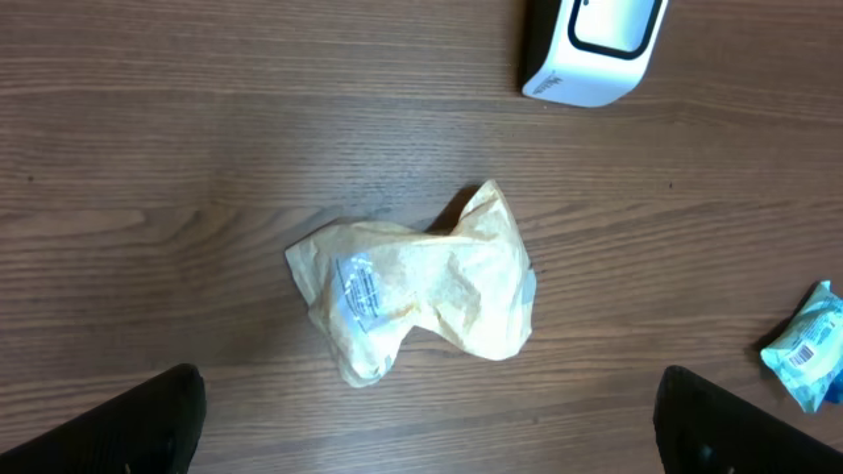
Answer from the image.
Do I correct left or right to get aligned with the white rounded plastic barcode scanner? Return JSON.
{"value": "right"}

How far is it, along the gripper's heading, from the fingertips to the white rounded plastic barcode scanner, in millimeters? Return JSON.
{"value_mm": 289}

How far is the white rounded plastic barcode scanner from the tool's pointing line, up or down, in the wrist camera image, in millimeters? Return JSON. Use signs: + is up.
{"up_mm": 58}

